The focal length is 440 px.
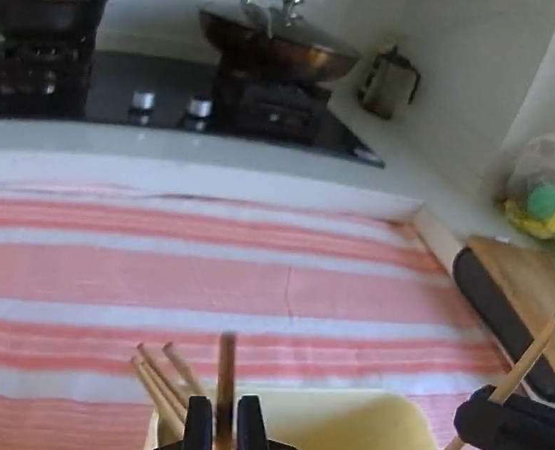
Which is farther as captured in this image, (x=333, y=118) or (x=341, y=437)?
(x=333, y=118)

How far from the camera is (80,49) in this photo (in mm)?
668

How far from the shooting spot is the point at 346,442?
9.65 inches

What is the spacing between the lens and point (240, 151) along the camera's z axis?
24.43 inches

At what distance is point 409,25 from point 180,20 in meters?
0.594

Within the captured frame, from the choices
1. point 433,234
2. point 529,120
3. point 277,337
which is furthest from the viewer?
point 529,120

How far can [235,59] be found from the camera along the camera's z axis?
740mm

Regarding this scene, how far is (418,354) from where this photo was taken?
0.467m

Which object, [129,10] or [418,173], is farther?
[129,10]

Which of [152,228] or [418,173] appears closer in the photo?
[152,228]

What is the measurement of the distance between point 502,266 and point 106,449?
1.846ft

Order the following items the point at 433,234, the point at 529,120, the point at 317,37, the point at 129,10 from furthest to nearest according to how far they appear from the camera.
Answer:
the point at 129,10
the point at 529,120
the point at 317,37
the point at 433,234

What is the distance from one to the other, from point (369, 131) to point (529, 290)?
51.2 cm

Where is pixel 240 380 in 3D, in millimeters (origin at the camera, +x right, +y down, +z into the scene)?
(-31, 134, 360)

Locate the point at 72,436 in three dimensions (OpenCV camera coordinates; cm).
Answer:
(-14.5, 14.8, 26.1)

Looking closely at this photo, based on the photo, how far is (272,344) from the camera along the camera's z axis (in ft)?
1.337

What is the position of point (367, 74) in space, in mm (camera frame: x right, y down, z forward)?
(256, -422, 1153)

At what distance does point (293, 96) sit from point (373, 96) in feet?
1.326

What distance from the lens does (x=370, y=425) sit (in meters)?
0.242

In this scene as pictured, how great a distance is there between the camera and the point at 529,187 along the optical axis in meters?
0.782

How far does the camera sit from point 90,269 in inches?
15.90

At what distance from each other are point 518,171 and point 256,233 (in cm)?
59.5

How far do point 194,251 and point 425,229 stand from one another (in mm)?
400
